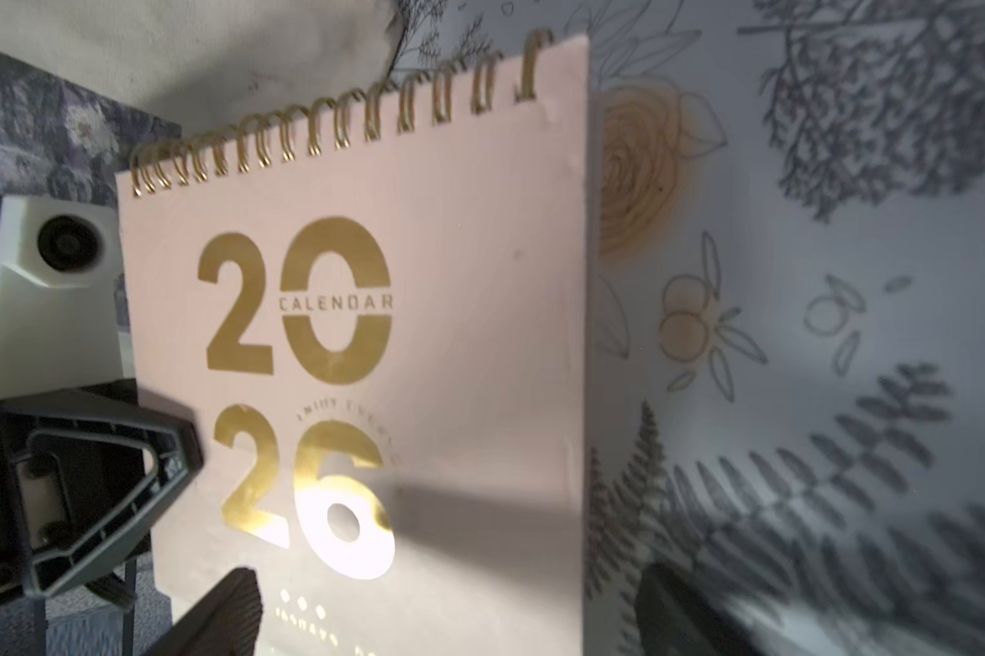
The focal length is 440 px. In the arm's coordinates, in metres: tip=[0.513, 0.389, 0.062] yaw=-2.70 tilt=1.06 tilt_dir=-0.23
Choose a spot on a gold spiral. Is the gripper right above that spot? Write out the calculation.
Gold spiral: pixel (182, 153)
Where the gripper would land: (445, 591)
Error right in the picture ≈ -0.049 m
Error up in the picture ≈ 0.098 m
Picture right, in the arm's axes = (cos(yaw), sin(yaw)) = (cos(-2.70), sin(-2.70)) = (-0.904, -0.427)
Picture up, in the arm's axes = (-sin(yaw), cos(yaw)) = (0.427, -0.904)
Move = error right * picture right + error up * picture up = -0.049 * (-0.904, -0.427) + 0.098 * (0.427, -0.904) = (0.086, -0.068) m
New position = tip + move = (0.513, 0.389) + (0.086, -0.068) = (0.599, 0.321) m
Distance to move = sqrt(0.086^2 + (-0.068)^2) = 0.110 m
Lined up (within 0.02 m)? 0.110 >= 0.02, so no
